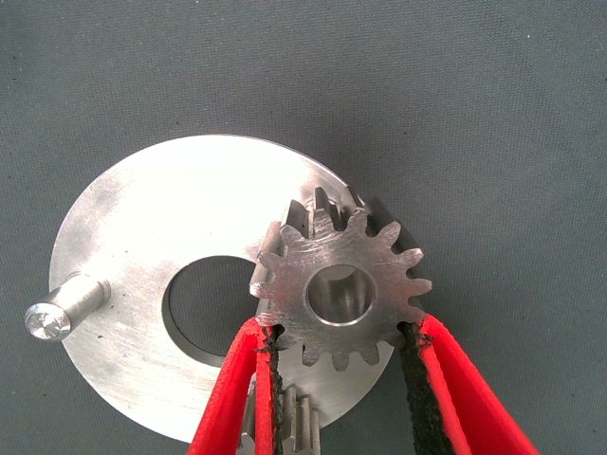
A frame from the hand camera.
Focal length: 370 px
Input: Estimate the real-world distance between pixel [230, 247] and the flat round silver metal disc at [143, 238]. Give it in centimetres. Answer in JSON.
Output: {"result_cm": 3.2}
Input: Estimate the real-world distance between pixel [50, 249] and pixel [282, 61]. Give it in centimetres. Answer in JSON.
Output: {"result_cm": 11.4}
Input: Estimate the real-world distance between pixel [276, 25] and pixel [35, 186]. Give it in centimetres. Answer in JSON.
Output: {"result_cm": 10.5}
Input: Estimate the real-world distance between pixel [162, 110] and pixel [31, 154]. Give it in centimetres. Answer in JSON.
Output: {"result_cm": 5.2}
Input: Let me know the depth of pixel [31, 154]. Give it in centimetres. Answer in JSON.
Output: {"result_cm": 13.1}
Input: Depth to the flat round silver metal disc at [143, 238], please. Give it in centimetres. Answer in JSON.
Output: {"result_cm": 13.2}
